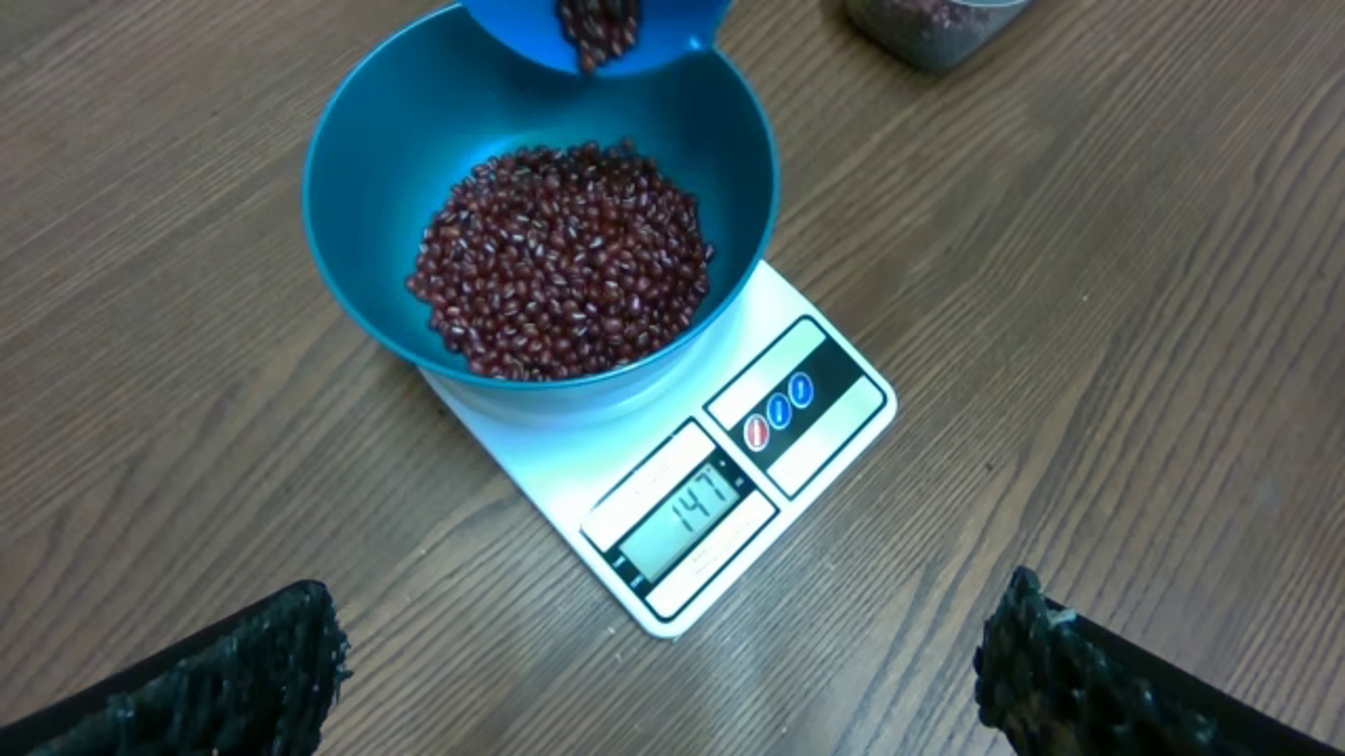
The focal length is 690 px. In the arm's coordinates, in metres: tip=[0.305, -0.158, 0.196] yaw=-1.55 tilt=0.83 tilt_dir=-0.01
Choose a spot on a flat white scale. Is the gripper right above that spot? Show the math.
Flat white scale: at (831, 421)
Where the gripper would land: (655, 636)
Gap right in the picture ≈ 0.077 m
Gap up in the picture ≈ 0.090 m
Picture right, in the arm's axes = (cos(yaw), sin(yaw)) = (cos(-1.55), sin(-1.55)) = (0.021, -1.000)
Picture up, in the arm's axes = (-sin(yaw), cos(yaw)) = (1.000, 0.021)
Move = gap right × picture right + gap up × picture up = 0.077 × (0.021, -1.000) + 0.090 × (1.000, 0.021) = (0.092, -0.075) m
Target = tip + move = (0.305, -0.158) + (0.092, -0.075) = (0.397, -0.233) m
Length of the move = √(0.092² + (-0.075)²) = 0.119 m
Lined up (within 0.02 m)? 0.119 ≥ 0.02, so no
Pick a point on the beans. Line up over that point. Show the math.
Beans: at (557, 253)
Where the gripper would land: (655, 636)
Gap right in the picture ≈ -0.043 m
Gap up in the picture ≈ 0.145 m
Picture right, in the arm's axes = (cos(yaw), sin(yaw)) = (cos(-1.55), sin(-1.55)) = (0.021, -1.000)
Picture up, in the arm's axes = (-sin(yaw), cos(yaw)) = (1.000, 0.021)
Move = gap right × picture right + gap up × picture up = -0.043 × (0.021, -1.000) + 0.145 × (1.000, 0.021) = (0.144, 0.046) m
Target = tip + move = (0.305, -0.158) + (0.144, 0.046) = (0.449, -0.112) m
Length of the move = √(0.144² + 0.046²) = 0.151 m
Already lined up (within 0.02 m)? 0.151 ≥ 0.02, so no
